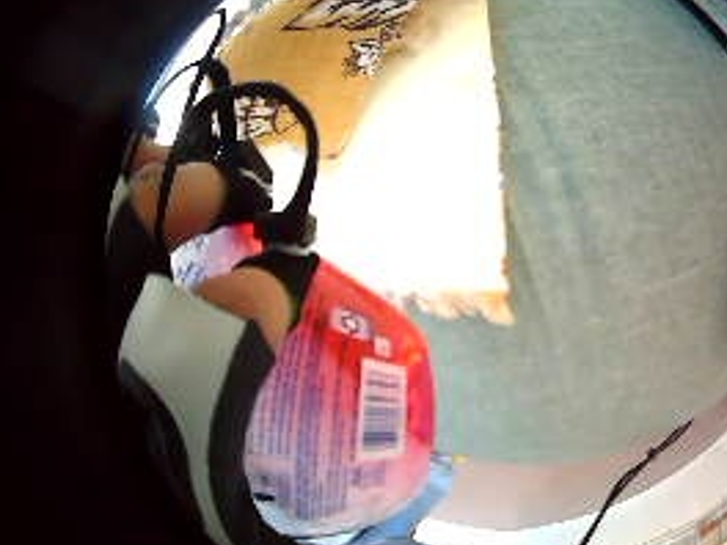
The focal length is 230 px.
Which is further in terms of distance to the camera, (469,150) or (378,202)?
(378,202)

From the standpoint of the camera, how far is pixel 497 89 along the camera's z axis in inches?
3.27

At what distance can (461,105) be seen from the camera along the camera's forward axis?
94 millimetres

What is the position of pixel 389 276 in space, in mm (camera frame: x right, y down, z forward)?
(18, 3, 153)

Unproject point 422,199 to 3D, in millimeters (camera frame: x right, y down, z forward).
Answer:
(32, -42, 123)

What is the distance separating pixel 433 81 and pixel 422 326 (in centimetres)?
16.7

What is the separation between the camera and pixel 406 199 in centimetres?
13.1

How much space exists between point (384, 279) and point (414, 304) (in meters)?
0.028

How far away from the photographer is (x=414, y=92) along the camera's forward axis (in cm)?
11.0

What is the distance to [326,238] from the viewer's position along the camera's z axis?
0.189 m

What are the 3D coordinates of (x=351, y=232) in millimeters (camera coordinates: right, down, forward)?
(-10, -29, 168)

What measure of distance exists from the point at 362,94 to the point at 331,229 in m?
0.103

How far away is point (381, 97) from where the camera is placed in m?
0.126

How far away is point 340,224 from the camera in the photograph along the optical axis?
174mm

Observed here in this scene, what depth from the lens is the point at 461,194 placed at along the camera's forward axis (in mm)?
107

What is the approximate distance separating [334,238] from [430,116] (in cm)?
11.2

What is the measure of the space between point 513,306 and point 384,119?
147 millimetres

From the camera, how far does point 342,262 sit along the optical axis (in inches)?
7.13

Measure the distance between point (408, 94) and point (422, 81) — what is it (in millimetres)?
13
